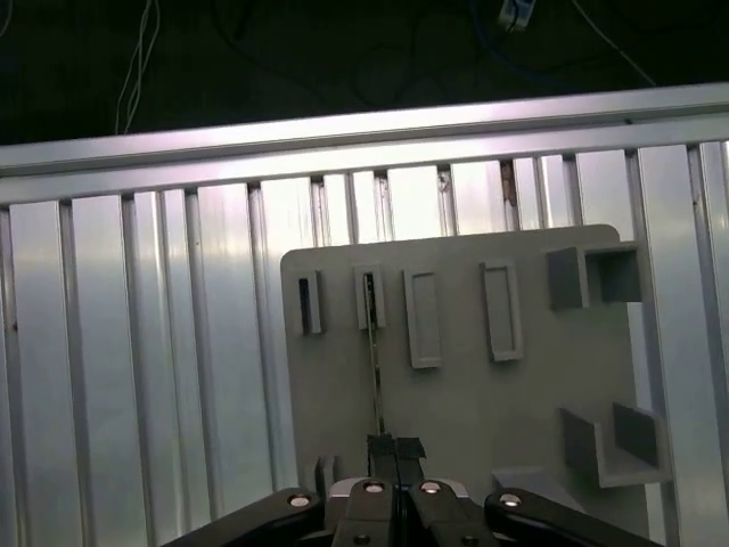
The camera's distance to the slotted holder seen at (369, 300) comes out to 10.0 inches.
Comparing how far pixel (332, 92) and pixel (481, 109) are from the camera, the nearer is pixel (481, 109).
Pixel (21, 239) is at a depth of 11.1 inches.
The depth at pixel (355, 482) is 4.8 inches.
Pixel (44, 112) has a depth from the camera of 45.0 inches.
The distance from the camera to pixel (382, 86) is 44.5 inches.
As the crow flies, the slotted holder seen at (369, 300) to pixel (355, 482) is 5.5 inches.
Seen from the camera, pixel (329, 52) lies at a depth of 44.6 inches.
